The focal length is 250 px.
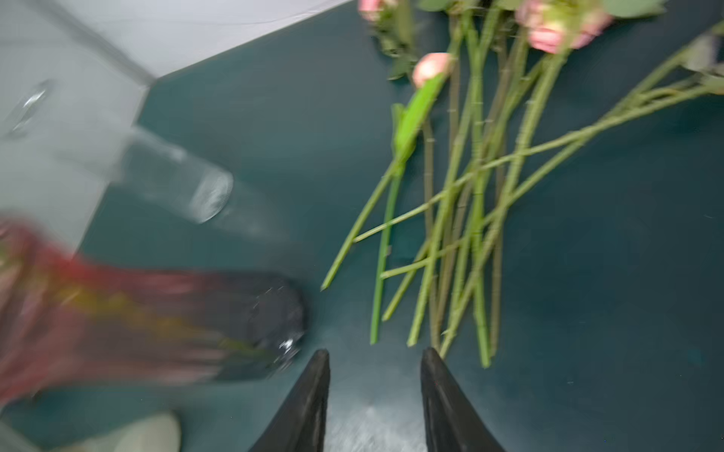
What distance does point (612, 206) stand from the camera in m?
0.21

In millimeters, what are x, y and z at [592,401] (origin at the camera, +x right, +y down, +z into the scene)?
(153, 120, 178)

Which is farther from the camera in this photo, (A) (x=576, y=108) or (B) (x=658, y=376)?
(A) (x=576, y=108)

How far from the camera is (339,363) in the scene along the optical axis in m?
0.25

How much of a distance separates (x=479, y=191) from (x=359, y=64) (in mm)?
272

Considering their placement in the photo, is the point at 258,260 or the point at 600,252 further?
the point at 258,260

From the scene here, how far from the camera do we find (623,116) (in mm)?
219

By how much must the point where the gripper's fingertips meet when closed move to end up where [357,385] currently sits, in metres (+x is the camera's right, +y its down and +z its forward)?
(-0.015, 0.098, 0.146)

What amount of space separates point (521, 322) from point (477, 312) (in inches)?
1.31

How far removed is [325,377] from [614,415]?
0.21 metres

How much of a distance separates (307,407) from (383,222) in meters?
0.23

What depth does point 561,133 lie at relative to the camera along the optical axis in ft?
0.80

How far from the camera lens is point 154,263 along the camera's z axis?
421 mm

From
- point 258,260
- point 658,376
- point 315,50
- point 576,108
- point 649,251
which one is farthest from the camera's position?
point 315,50

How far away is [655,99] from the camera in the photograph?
0.22 m

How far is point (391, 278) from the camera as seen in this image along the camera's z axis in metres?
0.26

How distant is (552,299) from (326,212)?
0.24 meters

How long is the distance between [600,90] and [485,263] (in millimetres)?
193

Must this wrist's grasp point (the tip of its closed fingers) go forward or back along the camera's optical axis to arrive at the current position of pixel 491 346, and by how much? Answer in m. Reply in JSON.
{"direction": "forward", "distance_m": 0.116}

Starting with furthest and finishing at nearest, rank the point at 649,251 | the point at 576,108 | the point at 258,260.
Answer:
the point at 258,260
the point at 576,108
the point at 649,251

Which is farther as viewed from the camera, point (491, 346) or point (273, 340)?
point (273, 340)

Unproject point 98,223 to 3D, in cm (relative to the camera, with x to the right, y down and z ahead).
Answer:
(-58.4, 1.0, 53.8)

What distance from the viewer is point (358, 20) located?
0.42 meters

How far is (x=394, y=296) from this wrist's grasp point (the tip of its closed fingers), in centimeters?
16.3

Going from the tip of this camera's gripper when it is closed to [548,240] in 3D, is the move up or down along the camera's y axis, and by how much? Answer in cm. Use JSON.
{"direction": "up", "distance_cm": 3.3}

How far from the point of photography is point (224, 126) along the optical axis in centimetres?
47.4

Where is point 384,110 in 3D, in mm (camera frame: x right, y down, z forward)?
(14, -135, 339)
